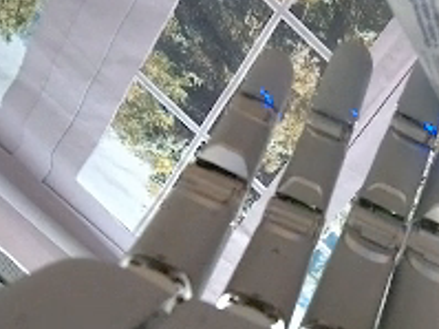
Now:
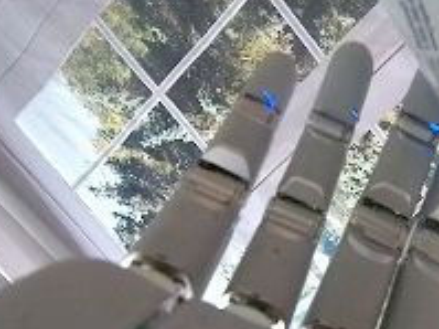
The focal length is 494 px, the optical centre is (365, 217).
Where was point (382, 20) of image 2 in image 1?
[396, 28]
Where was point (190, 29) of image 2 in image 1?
[223, 69]
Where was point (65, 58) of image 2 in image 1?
[113, 114]
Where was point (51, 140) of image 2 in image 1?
[109, 191]
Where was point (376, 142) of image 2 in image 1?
hidden
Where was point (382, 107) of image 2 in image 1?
hidden
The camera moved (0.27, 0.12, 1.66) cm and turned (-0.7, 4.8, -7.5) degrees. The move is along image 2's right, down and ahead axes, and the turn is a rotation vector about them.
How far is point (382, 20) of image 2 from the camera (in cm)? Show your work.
Same point in image 1: (396, 28)
Lens distortion: small, but non-square pixels can throw off triangulation
Depth ≈ 60.0 cm
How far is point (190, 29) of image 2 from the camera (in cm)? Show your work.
Same point in image 1: (223, 69)
Lens distortion: small, but non-square pixels can throw off triangulation
Depth ≈ 63.1 cm
